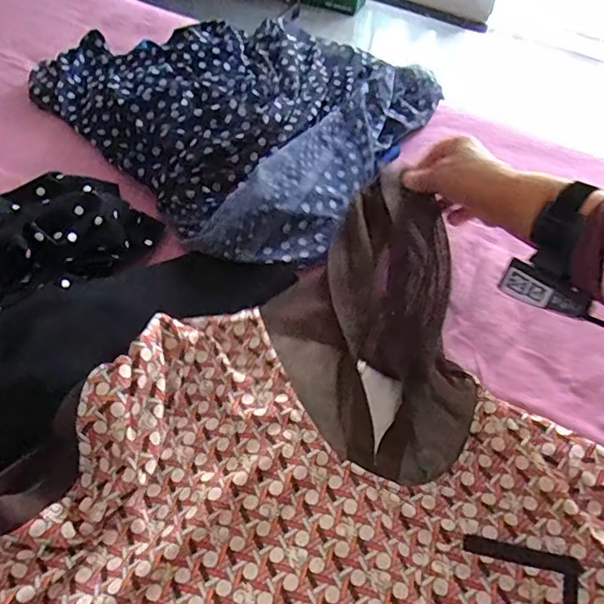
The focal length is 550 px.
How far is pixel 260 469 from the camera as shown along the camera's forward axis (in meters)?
0.402

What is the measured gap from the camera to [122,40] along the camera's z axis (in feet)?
2.679

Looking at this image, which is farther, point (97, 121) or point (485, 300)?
point (97, 121)

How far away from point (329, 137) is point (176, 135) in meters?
0.173

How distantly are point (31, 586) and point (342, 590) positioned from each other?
0.674ft

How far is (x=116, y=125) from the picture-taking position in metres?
0.635

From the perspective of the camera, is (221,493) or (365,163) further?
(365,163)

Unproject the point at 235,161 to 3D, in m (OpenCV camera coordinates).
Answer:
(-0.070, -0.150, 0.582)

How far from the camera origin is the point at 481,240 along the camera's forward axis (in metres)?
0.586

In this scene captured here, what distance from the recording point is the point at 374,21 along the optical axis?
6.442ft

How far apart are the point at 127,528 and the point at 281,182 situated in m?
0.351

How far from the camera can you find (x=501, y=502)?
1.338 feet

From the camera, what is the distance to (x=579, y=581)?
368 mm

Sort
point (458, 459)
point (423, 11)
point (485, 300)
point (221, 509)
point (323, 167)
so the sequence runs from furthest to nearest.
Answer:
1. point (423, 11)
2. point (323, 167)
3. point (485, 300)
4. point (458, 459)
5. point (221, 509)

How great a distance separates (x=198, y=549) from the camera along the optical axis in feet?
1.252

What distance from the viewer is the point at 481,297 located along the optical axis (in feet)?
1.763

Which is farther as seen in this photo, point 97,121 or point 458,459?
point 97,121

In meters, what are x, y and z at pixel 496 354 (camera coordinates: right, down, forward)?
(0.176, 0.048, 0.493)

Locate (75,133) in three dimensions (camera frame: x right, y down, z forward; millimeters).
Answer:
(-279, -207, 672)

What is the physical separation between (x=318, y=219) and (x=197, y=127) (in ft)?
0.551

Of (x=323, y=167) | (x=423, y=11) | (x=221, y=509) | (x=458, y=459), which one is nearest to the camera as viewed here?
(x=221, y=509)

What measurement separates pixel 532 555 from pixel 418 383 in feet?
0.501

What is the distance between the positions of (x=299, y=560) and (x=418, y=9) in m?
1.970
